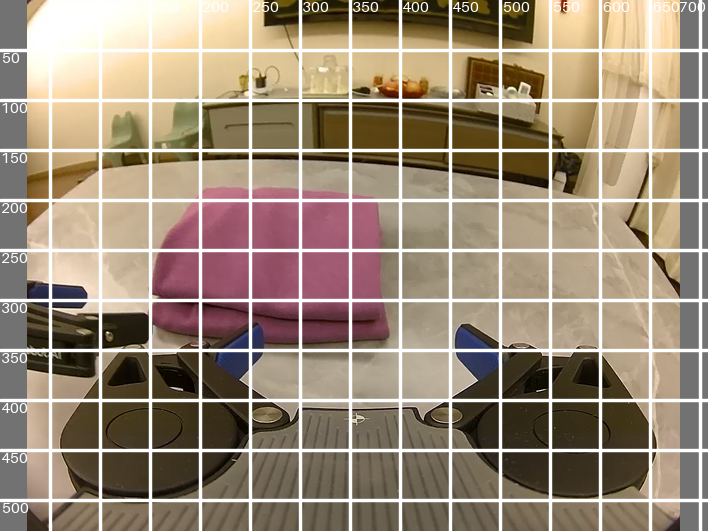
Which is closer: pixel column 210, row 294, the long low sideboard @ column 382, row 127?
pixel column 210, row 294
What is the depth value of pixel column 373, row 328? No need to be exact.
roughly 0.25 m
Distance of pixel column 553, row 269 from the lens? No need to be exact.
roughly 0.34 m
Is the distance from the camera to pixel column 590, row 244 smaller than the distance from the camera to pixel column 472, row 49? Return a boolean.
true
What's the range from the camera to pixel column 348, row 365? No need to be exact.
roughly 0.24 m
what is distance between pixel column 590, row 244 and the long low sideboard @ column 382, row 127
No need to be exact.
roughly 1.09 m
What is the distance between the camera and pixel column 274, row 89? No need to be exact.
roughly 1.49 m
